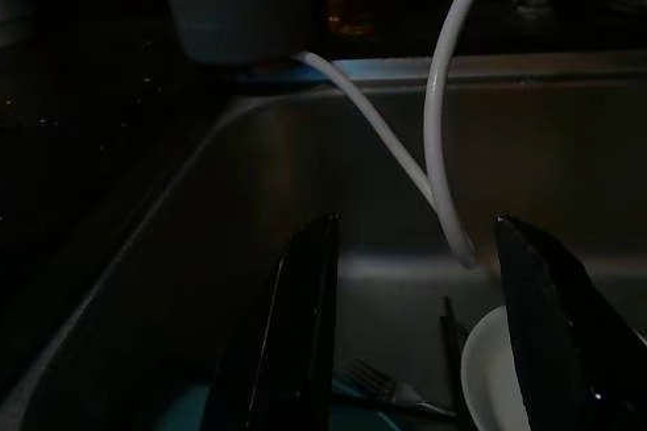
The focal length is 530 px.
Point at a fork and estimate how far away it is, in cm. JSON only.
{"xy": [378, 385], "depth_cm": 43.0}
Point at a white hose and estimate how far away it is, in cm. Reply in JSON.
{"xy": [434, 99], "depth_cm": 30.8}
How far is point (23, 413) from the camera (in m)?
0.20
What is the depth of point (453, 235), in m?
0.32
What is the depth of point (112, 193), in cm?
28.6
